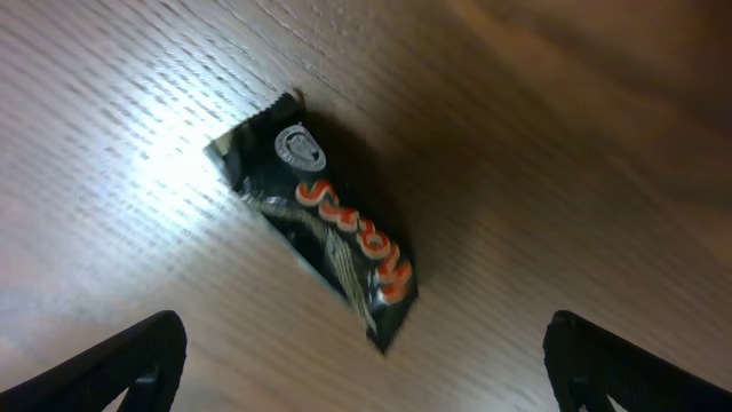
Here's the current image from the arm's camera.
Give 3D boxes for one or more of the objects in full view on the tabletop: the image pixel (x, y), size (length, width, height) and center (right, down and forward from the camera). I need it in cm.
black candy wrapper: [271, 159]; [7.8, 2.8, 2.7]; [-1.1, 0.5, 11.6] cm

